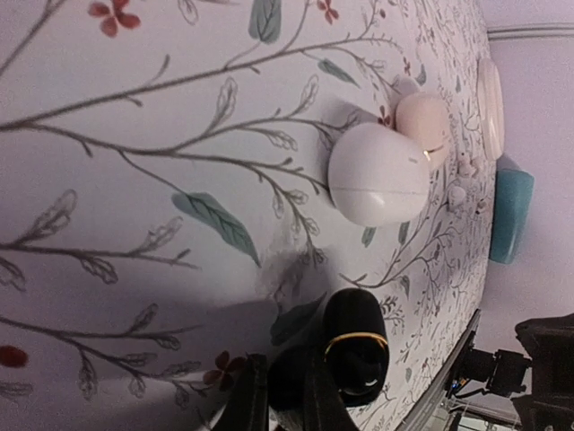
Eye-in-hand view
Q1. Which is more close to camera, the spot at pixel [321, 35] or the spot at pixel [411, 263]?
A1. spot at pixel [321, 35]

Q2. In this picture, how far from the camera is the spot at pixel [429, 78]? (in inches) Number only.
A2. 7.8

Q3. What is the distance between the spot at pixel [456, 233] and the spot at pixel [411, 263], measured point to point? (in inches) Number only.
A3. 5.6

Q4. What is the distance between the camera and the spot at pixel [329, 54]? (in inches) Number only.
A4. 4.3

Q5. The spot at pixel [324, 105]: less than 2 inches from camera?
A5. no

Q6. Which is closer: the spot at pixel [57, 95], the spot at pixel [456, 233]?
A6. spot at pixel [57, 95]

